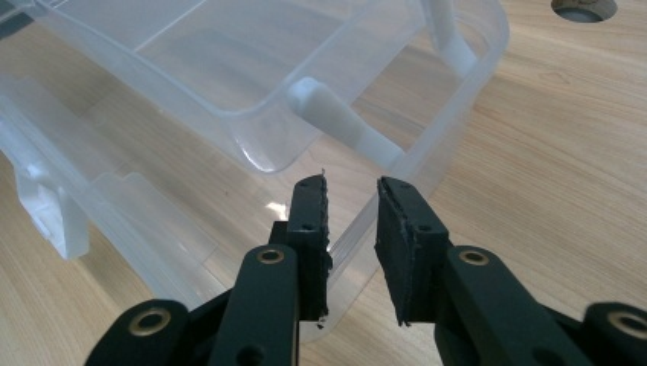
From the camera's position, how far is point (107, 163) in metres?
0.277

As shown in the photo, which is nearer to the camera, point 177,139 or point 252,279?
point 252,279

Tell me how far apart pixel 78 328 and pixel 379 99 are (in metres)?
0.263

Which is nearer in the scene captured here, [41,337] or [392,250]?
[392,250]

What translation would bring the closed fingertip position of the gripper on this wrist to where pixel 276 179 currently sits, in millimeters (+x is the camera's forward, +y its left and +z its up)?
(132, 42, 9)

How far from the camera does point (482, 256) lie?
0.070 metres

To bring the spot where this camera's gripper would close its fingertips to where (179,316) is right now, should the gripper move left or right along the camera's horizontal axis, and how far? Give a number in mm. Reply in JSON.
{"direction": "left", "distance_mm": 34}

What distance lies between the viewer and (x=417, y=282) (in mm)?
75

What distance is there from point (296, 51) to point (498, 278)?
29.6 centimetres

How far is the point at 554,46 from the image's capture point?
0.898 ft

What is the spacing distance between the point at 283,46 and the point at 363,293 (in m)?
0.242

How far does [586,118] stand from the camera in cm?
23.4

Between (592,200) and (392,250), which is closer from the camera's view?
(392,250)

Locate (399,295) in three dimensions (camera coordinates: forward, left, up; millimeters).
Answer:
(81, -19, -27)

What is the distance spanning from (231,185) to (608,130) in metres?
0.268

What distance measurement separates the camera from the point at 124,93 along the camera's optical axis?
0.324m

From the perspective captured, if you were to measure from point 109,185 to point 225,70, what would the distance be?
0.143m

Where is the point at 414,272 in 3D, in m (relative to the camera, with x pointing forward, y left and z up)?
(0.074, -0.020, -0.020)

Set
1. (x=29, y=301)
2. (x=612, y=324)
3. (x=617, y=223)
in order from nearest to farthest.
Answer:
(x=612, y=324)
(x=617, y=223)
(x=29, y=301)

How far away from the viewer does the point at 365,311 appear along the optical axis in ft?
0.619

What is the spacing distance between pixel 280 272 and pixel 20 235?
0.289m

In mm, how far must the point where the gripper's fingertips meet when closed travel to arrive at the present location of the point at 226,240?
138

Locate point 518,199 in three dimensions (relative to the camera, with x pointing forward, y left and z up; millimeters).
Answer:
(210, -124, -10)

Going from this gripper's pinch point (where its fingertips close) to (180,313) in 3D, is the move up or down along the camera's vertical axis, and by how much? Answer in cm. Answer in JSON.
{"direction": "down", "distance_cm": 1.7}

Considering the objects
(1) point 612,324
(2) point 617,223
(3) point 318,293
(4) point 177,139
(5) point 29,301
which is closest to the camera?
(1) point 612,324

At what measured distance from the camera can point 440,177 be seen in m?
0.222

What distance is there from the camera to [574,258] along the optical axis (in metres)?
0.187
